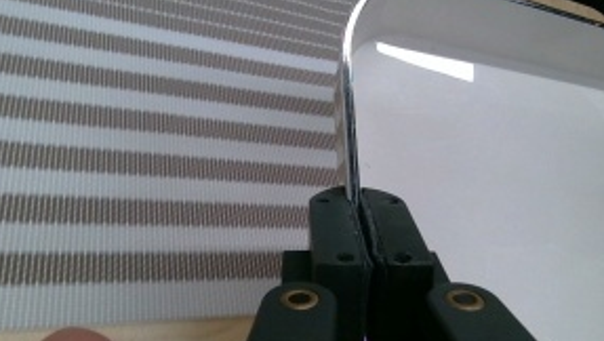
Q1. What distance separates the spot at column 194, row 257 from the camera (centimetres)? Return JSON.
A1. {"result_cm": 17.4}

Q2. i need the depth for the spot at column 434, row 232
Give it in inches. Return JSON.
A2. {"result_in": 5.5}

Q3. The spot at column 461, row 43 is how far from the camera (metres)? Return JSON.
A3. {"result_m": 0.180}

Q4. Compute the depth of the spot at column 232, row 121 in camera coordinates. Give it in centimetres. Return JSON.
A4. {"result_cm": 22.3}

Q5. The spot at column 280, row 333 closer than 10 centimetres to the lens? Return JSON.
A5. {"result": true}

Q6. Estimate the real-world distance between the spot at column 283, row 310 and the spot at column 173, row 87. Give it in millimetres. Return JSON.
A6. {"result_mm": 175}

